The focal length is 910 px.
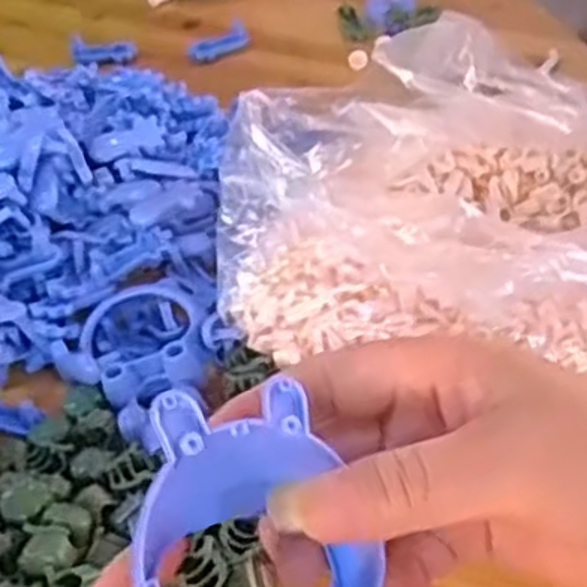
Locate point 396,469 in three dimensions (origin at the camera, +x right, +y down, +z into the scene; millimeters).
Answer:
(24, 42, 212)

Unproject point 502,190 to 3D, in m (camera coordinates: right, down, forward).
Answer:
(0.105, -0.051, 0.453)

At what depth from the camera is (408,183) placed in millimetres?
444

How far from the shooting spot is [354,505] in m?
0.209

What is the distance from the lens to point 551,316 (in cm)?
36.9

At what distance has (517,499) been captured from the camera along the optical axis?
20.8 cm

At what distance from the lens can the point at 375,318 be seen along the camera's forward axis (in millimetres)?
378

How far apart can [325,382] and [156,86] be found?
31.3cm

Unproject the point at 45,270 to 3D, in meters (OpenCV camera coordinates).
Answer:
(-0.114, -0.010, 0.446)

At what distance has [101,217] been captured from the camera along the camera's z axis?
48.1cm

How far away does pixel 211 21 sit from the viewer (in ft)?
2.162

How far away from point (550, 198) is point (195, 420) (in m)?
0.289

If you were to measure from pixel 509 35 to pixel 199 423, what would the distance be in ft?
1.658

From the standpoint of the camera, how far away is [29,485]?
352 millimetres

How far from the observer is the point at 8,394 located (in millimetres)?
420
